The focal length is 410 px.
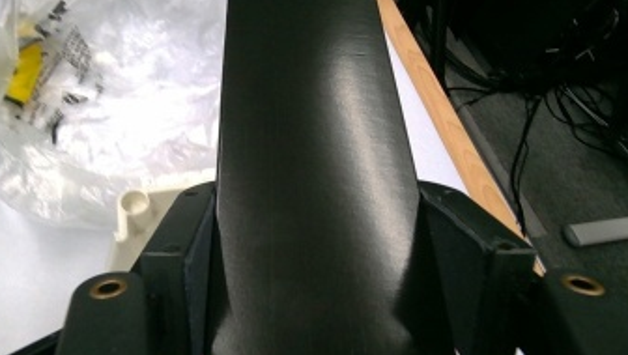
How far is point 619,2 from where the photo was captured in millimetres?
1537

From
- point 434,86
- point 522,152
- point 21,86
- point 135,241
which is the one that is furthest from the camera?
point 522,152

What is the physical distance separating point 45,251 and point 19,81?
154mm

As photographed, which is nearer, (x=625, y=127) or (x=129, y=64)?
(x=129, y=64)

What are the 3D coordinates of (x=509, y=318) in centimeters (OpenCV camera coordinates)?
(3.2, 2.4, 7.0)

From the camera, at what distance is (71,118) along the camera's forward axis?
0.339 m

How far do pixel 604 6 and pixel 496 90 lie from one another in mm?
412

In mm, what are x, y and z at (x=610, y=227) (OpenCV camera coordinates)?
(942, 159, 1368)

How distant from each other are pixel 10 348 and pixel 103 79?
23.8 cm

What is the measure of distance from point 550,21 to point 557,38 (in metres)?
0.074

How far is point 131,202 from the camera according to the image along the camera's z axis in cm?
24.4

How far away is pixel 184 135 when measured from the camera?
1.176ft

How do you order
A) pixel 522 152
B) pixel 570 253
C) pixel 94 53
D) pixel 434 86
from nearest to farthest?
pixel 94 53 → pixel 434 86 → pixel 570 253 → pixel 522 152

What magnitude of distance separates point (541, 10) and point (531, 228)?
76.8cm

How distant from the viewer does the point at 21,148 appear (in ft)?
0.925

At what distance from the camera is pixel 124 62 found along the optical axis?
1.269ft

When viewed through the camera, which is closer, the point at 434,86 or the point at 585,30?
the point at 434,86

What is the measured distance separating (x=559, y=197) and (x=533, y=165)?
134 mm

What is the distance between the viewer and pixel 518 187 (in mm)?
1406

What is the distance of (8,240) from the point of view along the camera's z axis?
28.2cm

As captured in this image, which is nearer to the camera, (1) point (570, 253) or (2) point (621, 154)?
(1) point (570, 253)

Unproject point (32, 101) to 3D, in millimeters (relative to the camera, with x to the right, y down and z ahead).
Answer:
(-245, -66, 334)

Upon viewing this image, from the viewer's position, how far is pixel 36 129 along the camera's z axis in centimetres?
32.0
